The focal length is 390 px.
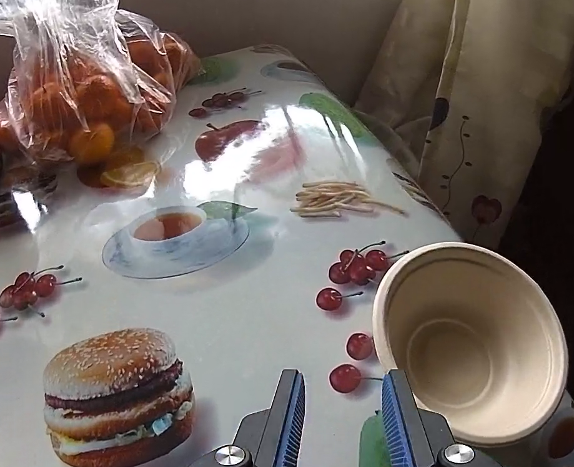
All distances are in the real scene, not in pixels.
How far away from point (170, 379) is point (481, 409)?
0.196 m

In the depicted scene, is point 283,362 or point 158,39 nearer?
point 283,362

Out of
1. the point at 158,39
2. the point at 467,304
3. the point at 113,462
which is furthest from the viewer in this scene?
the point at 158,39

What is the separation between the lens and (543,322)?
0.207 metres

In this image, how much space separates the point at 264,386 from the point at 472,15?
0.440 meters

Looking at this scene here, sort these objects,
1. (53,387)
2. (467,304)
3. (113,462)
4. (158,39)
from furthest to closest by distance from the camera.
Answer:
(158,39) > (467,304) > (53,387) > (113,462)

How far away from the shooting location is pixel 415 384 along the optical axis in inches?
8.50

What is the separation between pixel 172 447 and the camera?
179 millimetres

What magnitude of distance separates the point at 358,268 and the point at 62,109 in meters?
0.284

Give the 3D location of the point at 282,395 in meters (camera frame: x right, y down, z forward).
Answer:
(-0.002, 0.045, 0.101)

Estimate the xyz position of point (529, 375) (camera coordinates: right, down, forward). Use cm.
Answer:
(15.4, 8.8, 19.7)

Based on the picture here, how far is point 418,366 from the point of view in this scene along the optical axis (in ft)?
0.742

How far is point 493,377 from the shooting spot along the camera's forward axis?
0.221 m

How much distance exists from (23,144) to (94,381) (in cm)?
22.5

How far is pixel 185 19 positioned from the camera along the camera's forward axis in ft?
1.575

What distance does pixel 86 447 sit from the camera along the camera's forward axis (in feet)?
0.551

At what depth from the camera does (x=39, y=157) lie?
286mm

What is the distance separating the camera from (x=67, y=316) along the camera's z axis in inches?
8.66

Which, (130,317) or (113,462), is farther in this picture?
(130,317)

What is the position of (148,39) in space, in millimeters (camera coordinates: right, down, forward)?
(-143, -197, 336)

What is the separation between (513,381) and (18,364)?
32.2 cm

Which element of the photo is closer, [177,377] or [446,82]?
[177,377]

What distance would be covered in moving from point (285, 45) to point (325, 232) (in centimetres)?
41.2
